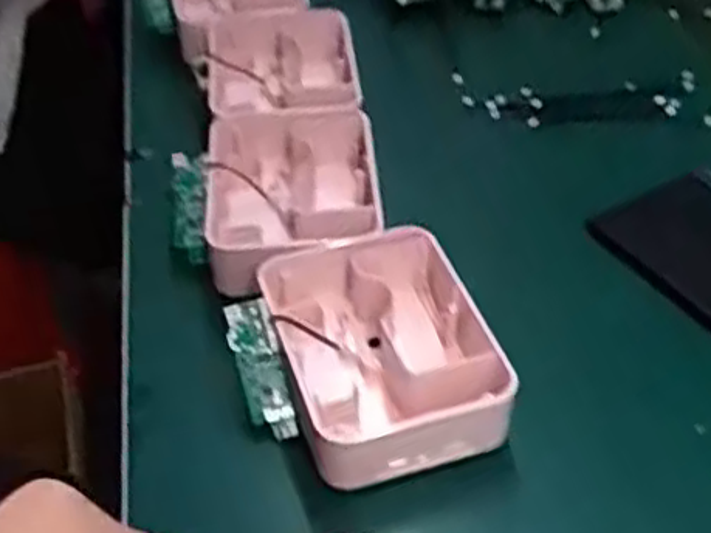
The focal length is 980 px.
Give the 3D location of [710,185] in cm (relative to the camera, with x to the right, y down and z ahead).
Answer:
(20.8, -4.8, 58.0)

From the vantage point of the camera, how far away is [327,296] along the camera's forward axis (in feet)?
1.726

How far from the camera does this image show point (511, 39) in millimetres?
774

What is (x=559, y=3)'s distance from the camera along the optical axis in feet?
2.557

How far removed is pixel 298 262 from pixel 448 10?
0.339 meters

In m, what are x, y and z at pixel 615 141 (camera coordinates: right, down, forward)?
(0.183, -0.088, 0.695)

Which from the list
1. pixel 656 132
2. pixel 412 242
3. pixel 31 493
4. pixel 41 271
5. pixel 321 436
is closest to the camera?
pixel 31 493

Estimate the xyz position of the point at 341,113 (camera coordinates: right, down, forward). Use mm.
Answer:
(-9, -97, 623)

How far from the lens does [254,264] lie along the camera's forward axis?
1.709ft

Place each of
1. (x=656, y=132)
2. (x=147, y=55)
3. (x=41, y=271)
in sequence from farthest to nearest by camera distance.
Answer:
(x=41, y=271)
(x=147, y=55)
(x=656, y=132)

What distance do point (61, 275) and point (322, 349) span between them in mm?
710

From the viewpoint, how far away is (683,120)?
2.269 feet

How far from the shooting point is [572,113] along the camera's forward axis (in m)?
0.679

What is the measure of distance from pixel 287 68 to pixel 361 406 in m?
0.316

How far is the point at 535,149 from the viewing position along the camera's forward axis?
689 mm

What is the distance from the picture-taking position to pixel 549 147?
2.263 ft

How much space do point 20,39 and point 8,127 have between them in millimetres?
122

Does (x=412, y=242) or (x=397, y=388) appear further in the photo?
(x=412, y=242)

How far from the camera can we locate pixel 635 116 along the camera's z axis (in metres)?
0.689

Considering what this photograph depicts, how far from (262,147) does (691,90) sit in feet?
0.995

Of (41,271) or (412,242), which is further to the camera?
(41,271)

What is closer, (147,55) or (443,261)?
(443,261)

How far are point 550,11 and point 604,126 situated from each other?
0.143 metres
